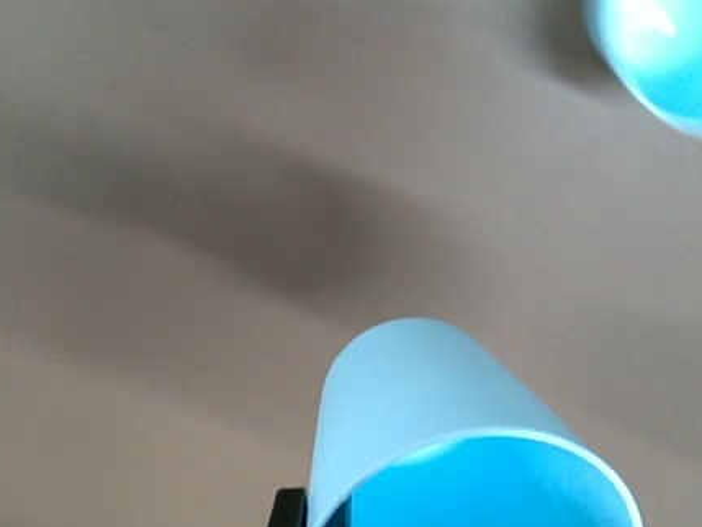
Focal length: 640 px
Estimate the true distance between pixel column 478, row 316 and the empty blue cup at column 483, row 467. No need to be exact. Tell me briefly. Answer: About 13 cm.
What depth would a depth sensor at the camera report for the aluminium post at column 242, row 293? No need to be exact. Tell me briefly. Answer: The camera can't see the aluminium post from here.
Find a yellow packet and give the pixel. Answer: I don't see the yellow packet anywhere in the frame.
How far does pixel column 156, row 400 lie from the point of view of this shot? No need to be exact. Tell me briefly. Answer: 38 cm from the camera.
